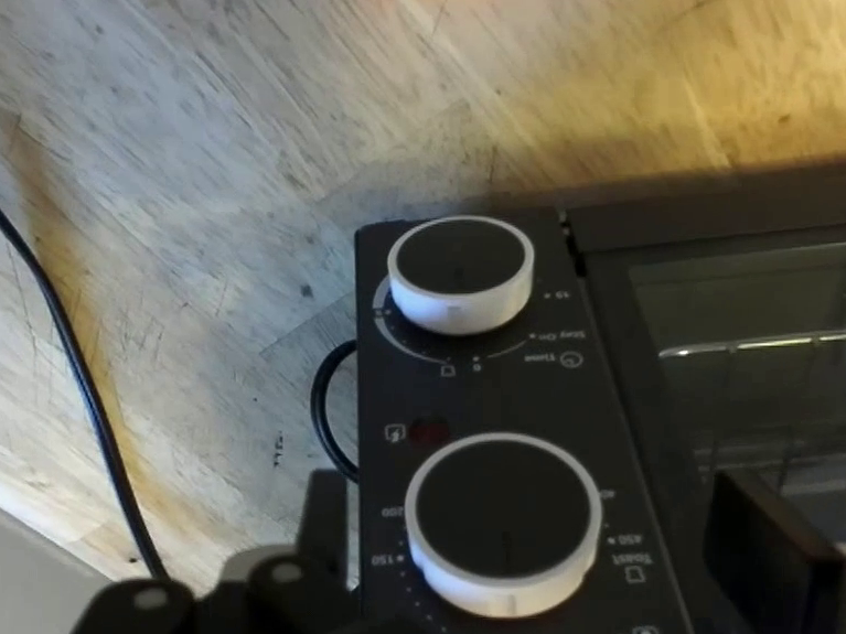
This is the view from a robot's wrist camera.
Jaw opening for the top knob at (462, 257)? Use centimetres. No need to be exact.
It measures about 4 centimetres.
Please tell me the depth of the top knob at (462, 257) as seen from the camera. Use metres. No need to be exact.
About 0.23 metres from the camera.
